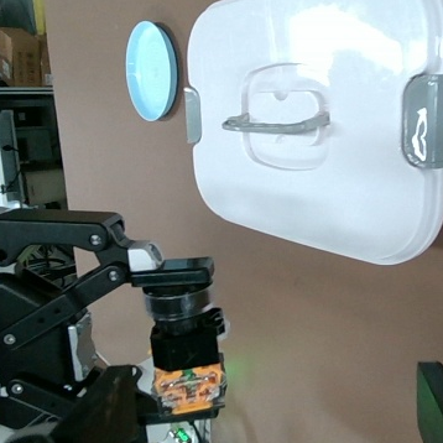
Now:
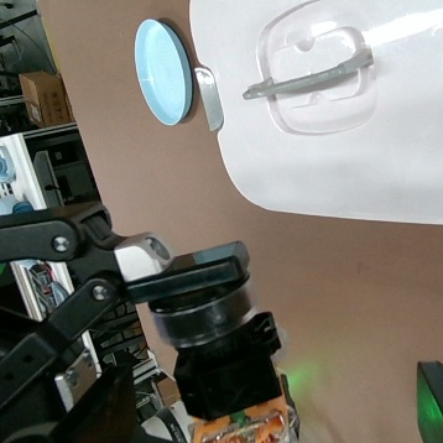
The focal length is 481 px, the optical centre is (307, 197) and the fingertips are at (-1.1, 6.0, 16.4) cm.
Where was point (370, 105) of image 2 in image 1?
[322, 156]
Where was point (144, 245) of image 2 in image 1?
[147, 249]
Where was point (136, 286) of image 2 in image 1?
[138, 276]
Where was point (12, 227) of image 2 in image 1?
[66, 223]
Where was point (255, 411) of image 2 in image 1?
[200, 371]
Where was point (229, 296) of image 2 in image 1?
[197, 293]
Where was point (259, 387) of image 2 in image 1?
[206, 355]
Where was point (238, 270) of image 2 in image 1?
[206, 277]
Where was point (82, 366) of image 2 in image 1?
[85, 322]
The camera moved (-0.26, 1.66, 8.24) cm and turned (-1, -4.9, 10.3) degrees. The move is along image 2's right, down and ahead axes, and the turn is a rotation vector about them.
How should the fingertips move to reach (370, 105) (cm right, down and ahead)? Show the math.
Match in image 1: (322, 156)
Lens distortion: small
Corrected for the turn = (322, 156) rotated by (1, 4.9, -10.3) degrees = (355, 142)
Shift in y = 142 - 105 = 37 px
Pixels from centre = 142 - 197 = -55 px
Depth = (focal length * move down - pixels from centre * move ahead) / shift = (481 * 1.66 - (-55) * 8.24) / 37 = (798.46 - (-453.2)) / 37 = 1251.66 / 37 = 33.8 cm
Right of the camera = (x - centre x) * depth / focal length = (370 - 307) * 33.8 / 481 = 4.4 cm
Down from the camera = (y - centre y) * depth / focal length = (105 - 197) * 33.8 / 481 = -6.5 cm
From the fingertips = (right, down, depth) - fingertips = (4.4, -6.5, 33.8) - (-1.1, 6.0, 16.4) = (5.5, -12.5, 17.4) cm
Between the fingers? no
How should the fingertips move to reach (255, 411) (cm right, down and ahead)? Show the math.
Match in image 1: (200, 371)
Lens distortion: small
Corrected for the turn = (200, 371) rotated by (1, 4.9, -10.3) degrees = (274, 372)
Shift in y = 372 - 411 = -39 px
Pixels from centre = 372 - 197 = 175 px
Depth = (focal length * move down - pixels from centre * move ahead) / shift = (481 * 1.66 - 175 * 8.24) / (-39) = (798.46 - 1442) / (-39) = -643.54 / (-39) = 16.5 cm
Right of the camera = (x - centre x) * depth / focal length = (255 - 307) * 16.5 / 481 = -1.8 cm
Down from the camera = (y - centre y) * depth / focal length = (411 - 197) * 16.5 / 481 = 7.3 cm
From the fingertips = (right, down, depth) - fingertips = (-1.8, 7.3, 16.5) - (-1.1, 6.0, 16.4) = (-0.7, 1.3, 0.1) cm
Between the fingers? maybe
